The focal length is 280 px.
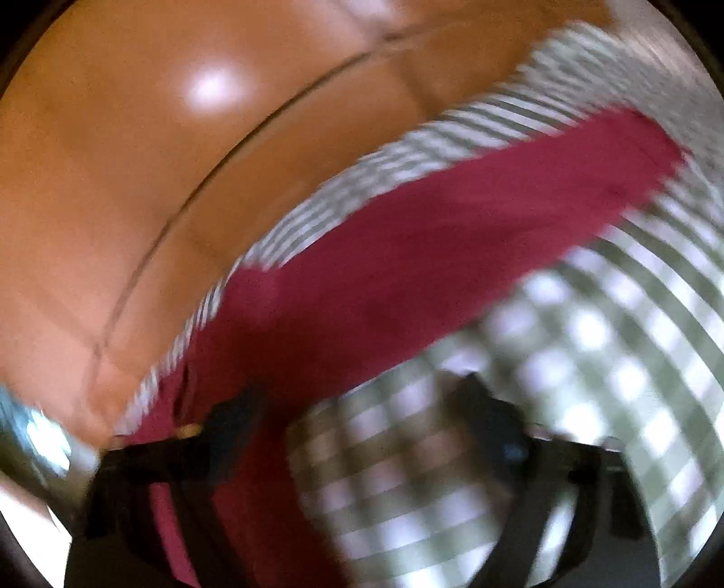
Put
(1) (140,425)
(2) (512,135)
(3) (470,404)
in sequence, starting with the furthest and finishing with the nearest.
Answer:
(1) (140,425) → (2) (512,135) → (3) (470,404)

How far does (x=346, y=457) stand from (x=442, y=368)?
0.07 meters

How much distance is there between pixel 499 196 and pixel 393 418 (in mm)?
162

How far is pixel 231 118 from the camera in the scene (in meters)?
0.28

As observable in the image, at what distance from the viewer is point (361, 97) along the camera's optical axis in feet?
0.97

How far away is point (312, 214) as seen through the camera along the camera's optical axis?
30.0 centimetres

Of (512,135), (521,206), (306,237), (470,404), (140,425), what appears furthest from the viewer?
(140,425)

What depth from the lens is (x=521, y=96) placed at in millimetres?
215

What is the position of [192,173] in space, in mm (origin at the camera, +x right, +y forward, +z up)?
(-232, 306, 183)

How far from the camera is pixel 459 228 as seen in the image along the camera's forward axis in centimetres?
17.2

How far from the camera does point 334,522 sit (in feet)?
0.37

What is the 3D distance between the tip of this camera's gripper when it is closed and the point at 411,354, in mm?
34

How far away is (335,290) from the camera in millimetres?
208

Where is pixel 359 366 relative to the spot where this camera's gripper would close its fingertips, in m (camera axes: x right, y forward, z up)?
(0.000, 0.033, -0.001)

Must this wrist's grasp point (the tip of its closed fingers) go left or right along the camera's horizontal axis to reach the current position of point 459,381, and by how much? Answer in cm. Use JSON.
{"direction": "right", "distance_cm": 4.6}

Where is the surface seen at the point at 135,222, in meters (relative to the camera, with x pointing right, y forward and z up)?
(-0.351, 0.320, 0.128)

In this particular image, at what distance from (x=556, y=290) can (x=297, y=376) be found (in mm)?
170

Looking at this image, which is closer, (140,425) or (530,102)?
(530,102)

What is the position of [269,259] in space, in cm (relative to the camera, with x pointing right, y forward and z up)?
(-10.2, 30.7, 5.0)

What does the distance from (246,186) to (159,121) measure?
173 mm

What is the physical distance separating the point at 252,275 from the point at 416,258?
0.589 ft

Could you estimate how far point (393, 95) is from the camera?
0.987ft

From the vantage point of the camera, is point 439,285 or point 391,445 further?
point 439,285

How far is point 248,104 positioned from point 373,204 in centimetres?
23.1

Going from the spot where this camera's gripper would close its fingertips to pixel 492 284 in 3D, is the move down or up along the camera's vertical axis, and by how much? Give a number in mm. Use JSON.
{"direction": "up", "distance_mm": 47}

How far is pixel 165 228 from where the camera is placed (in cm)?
34.4
